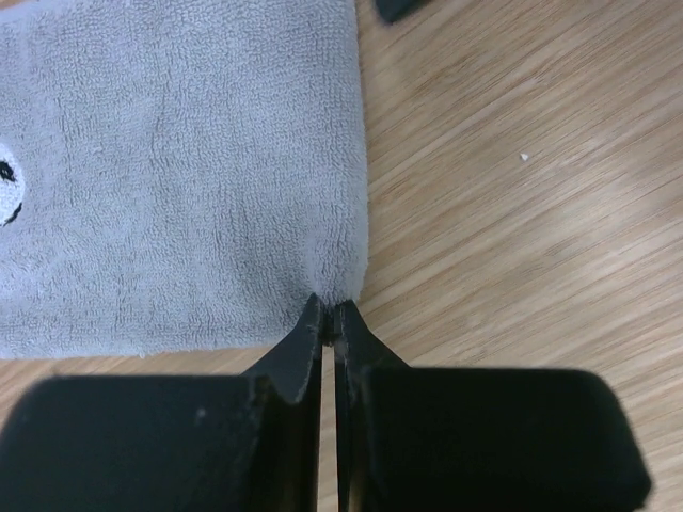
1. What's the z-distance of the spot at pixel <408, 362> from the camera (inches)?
6.0 in
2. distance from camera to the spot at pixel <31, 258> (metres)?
0.161 m
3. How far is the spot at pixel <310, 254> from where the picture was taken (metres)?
0.143 m
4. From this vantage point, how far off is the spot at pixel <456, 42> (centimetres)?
13.2 cm
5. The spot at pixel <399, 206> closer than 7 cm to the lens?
no
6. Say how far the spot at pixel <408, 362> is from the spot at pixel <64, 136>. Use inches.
5.9 in
